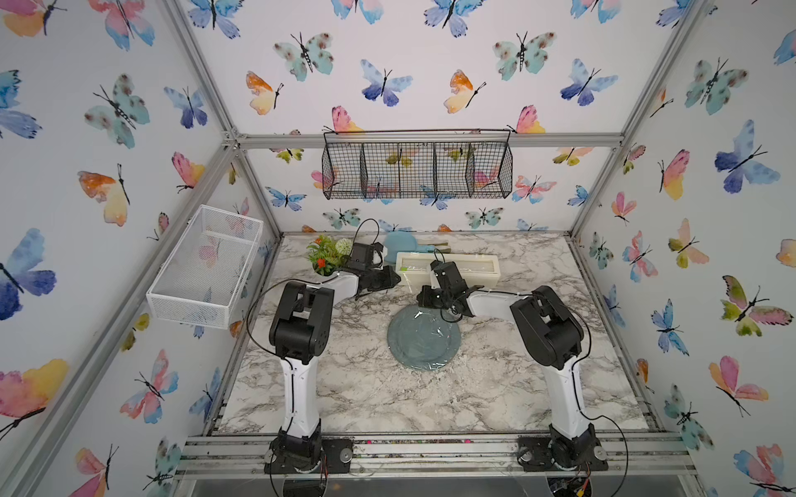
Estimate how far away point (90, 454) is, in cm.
54.6
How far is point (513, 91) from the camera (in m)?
0.86
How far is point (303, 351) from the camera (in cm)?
56.2
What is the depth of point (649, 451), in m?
0.77
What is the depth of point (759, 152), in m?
0.59
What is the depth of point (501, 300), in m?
0.66
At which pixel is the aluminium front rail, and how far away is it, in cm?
(193, 455), 76.5 cm
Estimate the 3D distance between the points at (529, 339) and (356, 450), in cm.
50.7
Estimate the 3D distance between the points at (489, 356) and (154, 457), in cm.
84.0
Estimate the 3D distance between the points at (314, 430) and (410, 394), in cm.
27.5
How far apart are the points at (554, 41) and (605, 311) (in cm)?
83.0
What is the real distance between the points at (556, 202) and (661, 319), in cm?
51.3
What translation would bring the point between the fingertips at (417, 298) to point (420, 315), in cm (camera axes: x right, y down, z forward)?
0.8, 4.8, -5.3
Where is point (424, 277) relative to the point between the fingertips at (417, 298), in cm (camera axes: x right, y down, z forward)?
2.3, -6.8, -0.9
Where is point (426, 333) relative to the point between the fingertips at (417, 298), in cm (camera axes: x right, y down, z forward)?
2.7, 9.6, -8.8
